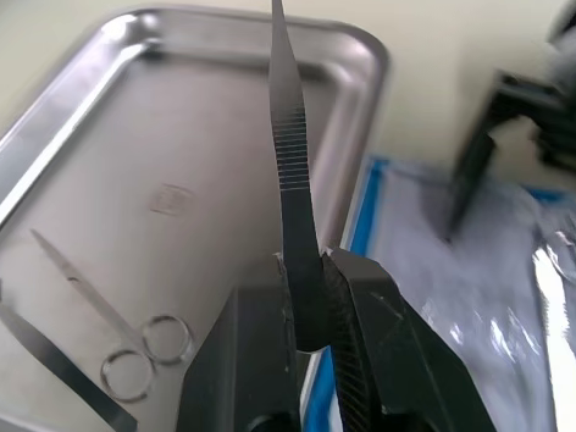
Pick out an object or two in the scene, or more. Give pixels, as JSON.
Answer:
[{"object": "flat metal strip", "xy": [50, 353]}]

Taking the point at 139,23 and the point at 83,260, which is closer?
the point at 83,260

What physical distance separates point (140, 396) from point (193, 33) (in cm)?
25.4

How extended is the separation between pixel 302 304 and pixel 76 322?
0.557 ft

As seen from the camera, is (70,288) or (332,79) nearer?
(70,288)

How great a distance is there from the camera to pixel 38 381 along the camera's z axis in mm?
207

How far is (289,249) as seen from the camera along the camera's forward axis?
9.9 cm

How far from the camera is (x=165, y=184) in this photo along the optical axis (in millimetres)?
273

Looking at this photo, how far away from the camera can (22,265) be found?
9.61 inches

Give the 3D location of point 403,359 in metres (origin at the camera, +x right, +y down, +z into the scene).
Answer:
(0.015, 0.019, 0.065)

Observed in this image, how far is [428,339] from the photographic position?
6.9cm

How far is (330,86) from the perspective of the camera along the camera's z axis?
12.41 inches

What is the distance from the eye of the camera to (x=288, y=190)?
0.106 m

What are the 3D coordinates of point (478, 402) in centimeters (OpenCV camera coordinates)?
(2.4, 2.4, 6.3)

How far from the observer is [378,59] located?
0.298 metres

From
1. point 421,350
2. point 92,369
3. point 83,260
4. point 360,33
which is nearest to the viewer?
point 421,350

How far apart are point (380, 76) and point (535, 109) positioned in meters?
0.093

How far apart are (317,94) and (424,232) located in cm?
12.5
